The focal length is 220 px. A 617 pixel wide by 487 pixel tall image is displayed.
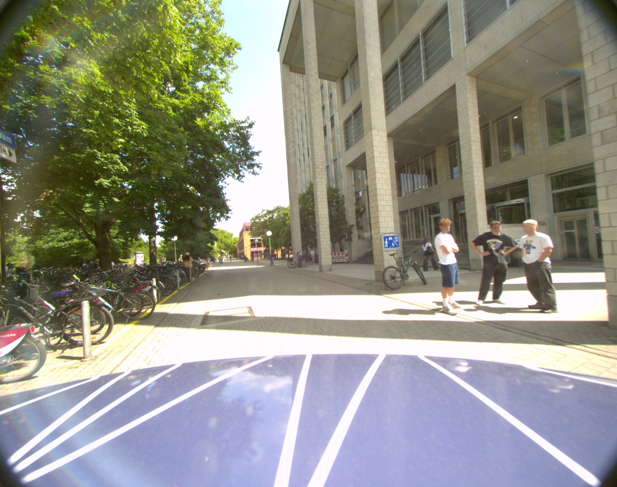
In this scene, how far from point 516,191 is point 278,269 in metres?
19.9

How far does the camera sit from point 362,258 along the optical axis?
63.7ft

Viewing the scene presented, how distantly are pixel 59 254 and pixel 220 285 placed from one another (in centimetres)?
2649

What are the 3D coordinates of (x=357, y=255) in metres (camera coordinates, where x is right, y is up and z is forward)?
(4.34, -0.88, 19.88)

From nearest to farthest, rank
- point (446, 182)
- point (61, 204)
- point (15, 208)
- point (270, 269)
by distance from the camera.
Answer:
point (61, 204)
point (15, 208)
point (446, 182)
point (270, 269)

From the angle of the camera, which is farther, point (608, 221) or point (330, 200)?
point (330, 200)

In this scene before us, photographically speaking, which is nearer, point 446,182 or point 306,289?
point 306,289

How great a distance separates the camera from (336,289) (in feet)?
26.6

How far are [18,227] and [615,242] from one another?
65.2ft

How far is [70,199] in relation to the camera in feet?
22.3

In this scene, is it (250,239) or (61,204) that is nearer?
(61,204)

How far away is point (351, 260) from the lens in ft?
65.7

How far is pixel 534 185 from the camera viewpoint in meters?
11.9

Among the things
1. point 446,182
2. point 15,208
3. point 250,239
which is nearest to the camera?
point 15,208

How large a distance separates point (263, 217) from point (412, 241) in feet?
143

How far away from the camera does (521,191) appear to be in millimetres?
16971

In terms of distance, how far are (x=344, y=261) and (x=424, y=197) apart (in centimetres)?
886

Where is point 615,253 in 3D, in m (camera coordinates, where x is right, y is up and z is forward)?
(4.30, -0.11, 3.04)

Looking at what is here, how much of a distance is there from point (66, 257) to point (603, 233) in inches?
1578

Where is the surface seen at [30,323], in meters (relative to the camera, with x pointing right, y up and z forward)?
(-4.24, -1.18, 3.29)

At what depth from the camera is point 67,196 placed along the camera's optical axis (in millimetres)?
6792

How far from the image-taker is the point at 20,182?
10561 millimetres

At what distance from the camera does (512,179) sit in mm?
12785
